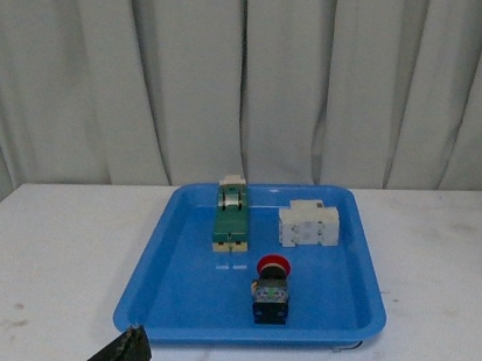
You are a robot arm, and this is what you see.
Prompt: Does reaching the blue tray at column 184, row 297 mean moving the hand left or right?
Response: Left.

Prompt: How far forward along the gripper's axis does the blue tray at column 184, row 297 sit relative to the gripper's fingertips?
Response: ~34.1cm.

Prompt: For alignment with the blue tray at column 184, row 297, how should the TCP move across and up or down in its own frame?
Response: 12.4cm to the left, 25.3cm down.

